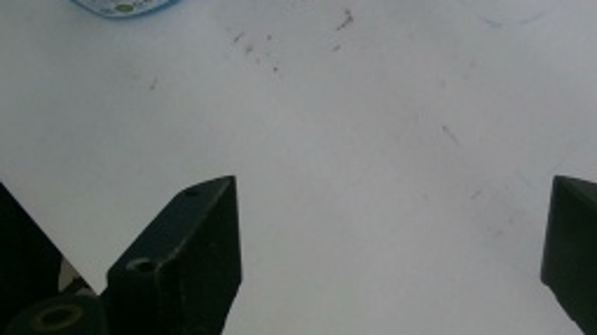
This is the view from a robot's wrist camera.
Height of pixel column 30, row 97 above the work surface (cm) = 0.0
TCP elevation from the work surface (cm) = 20.6
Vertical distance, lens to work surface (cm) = 31.9
